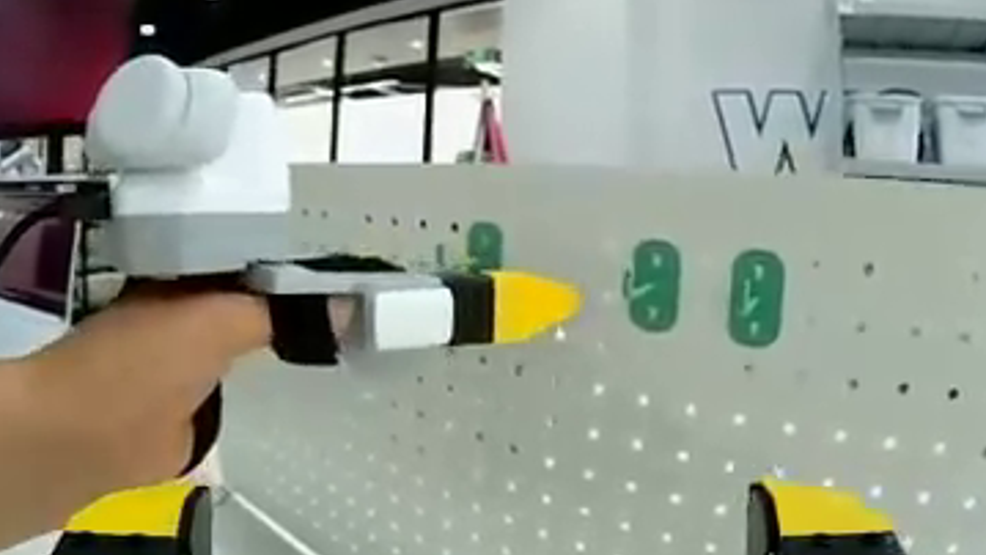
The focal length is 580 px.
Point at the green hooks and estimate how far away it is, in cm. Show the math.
Location: (652, 287)
Endpoints: (652, 240), (652, 331)
Apparent span = 331 − 240 = 91 px
Physical span ≈ 4.5 cm
Depth = focal length × physical span / apparent span = 580 × 4.5 / 91 = 28.7 cm
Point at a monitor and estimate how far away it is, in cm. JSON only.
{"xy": [31, 9], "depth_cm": 64.0}
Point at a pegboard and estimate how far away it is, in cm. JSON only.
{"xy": [828, 449], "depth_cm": 21.9}
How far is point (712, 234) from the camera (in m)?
0.256
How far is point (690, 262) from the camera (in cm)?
26.2
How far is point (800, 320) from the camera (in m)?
0.230
